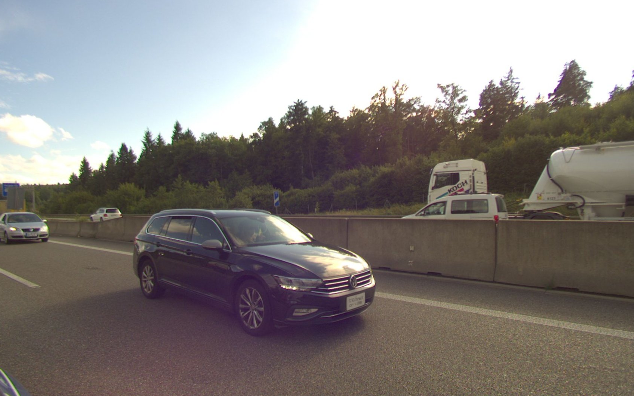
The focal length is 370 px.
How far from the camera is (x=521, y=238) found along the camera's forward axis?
6.93 m

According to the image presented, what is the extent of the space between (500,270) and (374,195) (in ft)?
119

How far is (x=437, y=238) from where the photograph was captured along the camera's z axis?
26.0ft

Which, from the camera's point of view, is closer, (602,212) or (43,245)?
(602,212)

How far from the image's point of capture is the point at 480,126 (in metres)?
58.3

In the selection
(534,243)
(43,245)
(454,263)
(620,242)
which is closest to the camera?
(620,242)

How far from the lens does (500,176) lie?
16597mm

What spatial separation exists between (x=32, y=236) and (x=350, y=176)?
37172mm

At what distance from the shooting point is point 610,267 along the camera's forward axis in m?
6.08

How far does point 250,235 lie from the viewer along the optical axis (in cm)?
654

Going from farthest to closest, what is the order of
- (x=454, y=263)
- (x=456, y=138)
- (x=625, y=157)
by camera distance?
1. (x=456, y=138)
2. (x=625, y=157)
3. (x=454, y=263)

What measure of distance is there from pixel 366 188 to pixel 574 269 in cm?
3907

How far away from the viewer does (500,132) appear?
55.8 metres

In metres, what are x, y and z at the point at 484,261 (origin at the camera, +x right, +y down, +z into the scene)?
(3.26, 1.21, 7.31)

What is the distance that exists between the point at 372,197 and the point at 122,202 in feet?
156

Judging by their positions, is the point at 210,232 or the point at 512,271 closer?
the point at 210,232

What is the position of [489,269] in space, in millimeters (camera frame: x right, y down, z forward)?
(3298, 1335, 7189)

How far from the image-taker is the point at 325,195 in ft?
160

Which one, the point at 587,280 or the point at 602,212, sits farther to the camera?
the point at 602,212

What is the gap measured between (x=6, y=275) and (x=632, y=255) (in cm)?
1254

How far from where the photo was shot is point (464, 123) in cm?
6249

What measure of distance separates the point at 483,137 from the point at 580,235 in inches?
2204

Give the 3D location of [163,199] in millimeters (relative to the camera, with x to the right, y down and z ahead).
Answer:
(-25325, 243, 60935)
